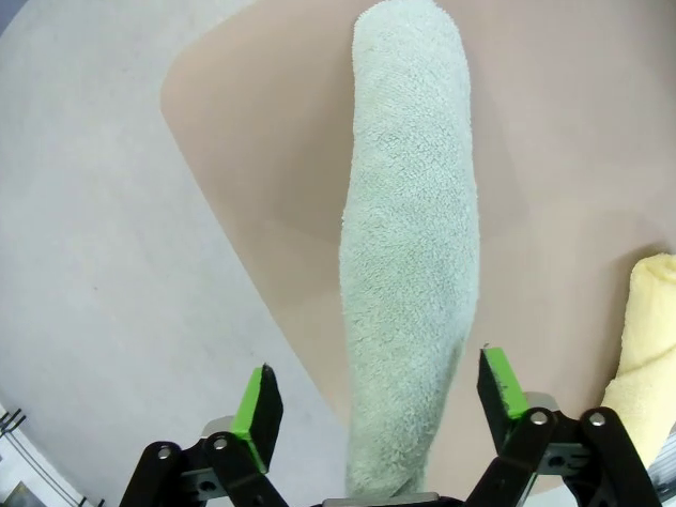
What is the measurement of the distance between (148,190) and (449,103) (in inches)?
51.80

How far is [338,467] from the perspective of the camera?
166.3 centimetres

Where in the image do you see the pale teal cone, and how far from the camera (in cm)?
(408, 266), 13.0 cm

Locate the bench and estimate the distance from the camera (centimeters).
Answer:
[552,158], 24.1 centimeters

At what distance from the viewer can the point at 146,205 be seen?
1276 mm

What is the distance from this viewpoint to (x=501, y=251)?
274 millimetres

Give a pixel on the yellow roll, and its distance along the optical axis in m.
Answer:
[648, 340], 0.225 m

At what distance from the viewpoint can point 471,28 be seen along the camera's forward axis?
8.52 inches

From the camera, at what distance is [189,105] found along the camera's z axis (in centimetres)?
26.2

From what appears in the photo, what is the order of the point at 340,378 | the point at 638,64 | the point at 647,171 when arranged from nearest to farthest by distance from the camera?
the point at 638,64
the point at 647,171
the point at 340,378

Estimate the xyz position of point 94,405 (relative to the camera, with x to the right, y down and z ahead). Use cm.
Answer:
(-140.5, 87.4, 180.9)

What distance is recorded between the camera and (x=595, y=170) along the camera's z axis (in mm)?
238

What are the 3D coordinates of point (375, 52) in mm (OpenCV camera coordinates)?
(20, -105, 184)

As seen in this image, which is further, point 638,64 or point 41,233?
point 41,233

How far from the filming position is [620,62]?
20.3 cm

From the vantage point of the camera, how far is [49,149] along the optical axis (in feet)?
4.068

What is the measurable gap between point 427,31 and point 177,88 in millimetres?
185

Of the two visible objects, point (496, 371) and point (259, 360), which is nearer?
point (496, 371)

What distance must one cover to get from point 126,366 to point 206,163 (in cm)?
172.6

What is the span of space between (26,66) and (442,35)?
1.783 m
